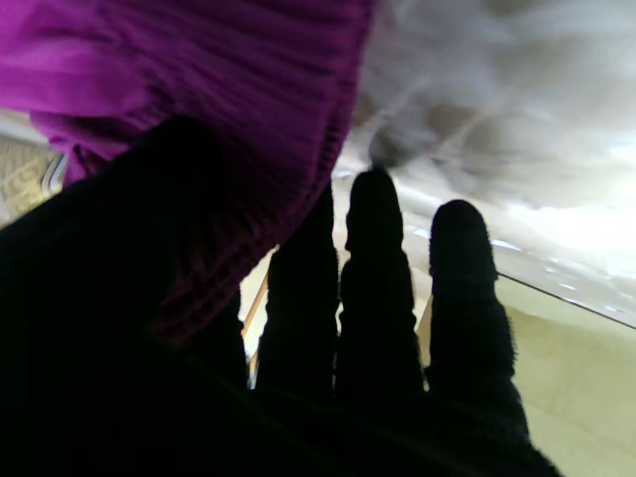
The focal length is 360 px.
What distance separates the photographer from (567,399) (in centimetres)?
18.5

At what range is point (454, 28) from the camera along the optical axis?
0.066 meters

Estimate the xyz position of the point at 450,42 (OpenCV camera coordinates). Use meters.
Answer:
(0.024, -0.036, 0.069)

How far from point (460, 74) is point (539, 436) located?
186 millimetres

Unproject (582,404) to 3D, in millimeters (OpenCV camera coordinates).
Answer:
(125, 79, 184)

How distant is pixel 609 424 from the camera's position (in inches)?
7.12

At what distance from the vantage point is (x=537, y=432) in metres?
0.185

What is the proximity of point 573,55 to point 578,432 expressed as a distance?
190mm

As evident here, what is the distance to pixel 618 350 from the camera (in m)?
0.182

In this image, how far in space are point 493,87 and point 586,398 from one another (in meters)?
0.178

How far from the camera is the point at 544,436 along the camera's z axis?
0.185 metres

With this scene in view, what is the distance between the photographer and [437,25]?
66mm

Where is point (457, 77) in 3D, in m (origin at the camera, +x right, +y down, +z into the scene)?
(0.028, -0.033, 0.077)

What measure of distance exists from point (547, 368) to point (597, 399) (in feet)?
0.077

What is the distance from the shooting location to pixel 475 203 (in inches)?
5.02

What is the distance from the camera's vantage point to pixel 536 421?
186mm
